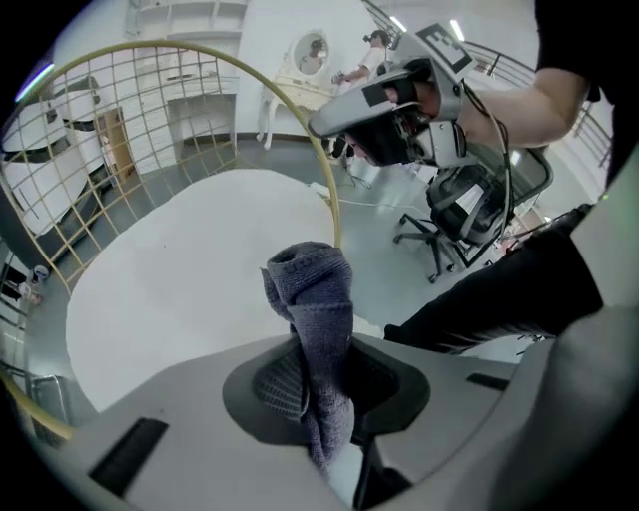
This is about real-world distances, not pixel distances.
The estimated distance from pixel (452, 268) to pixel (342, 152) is 186.1 centimetres.
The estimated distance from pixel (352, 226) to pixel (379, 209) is 49.2 centimetres.
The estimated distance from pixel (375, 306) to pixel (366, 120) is 74.8 centimetres.
